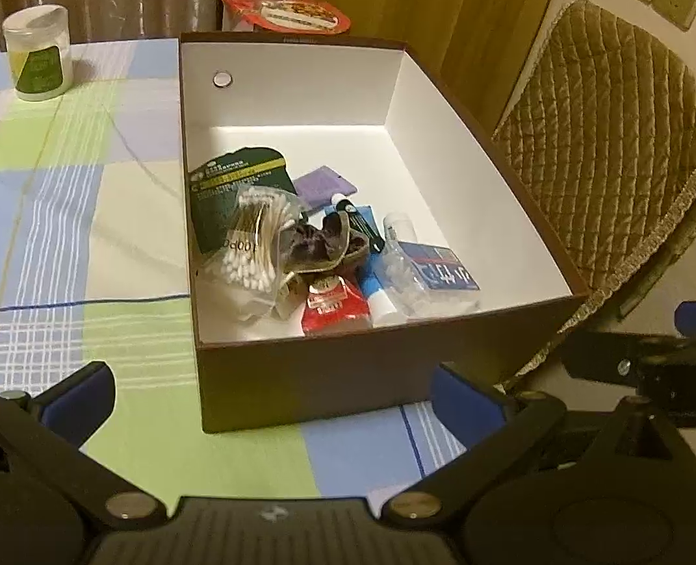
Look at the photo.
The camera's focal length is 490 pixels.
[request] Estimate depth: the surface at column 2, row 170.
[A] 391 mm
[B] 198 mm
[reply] A
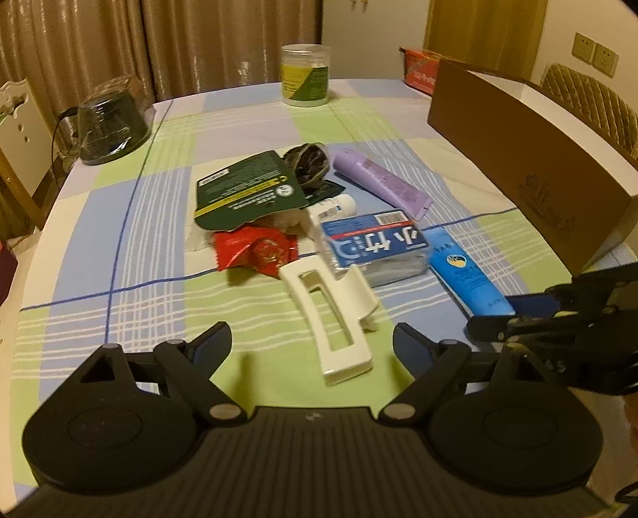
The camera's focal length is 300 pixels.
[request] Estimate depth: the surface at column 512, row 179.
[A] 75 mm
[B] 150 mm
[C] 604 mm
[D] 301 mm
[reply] D
